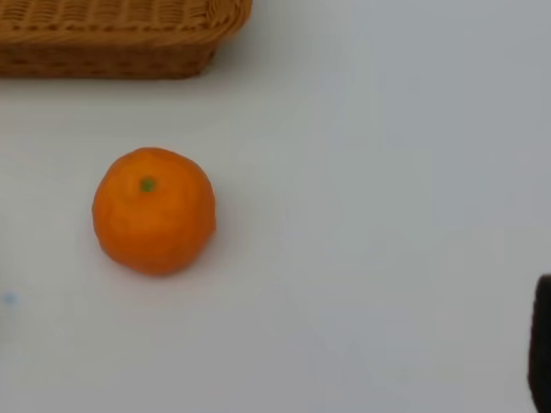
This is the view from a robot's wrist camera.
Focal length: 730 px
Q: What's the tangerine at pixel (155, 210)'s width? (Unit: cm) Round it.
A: 7 cm or so.
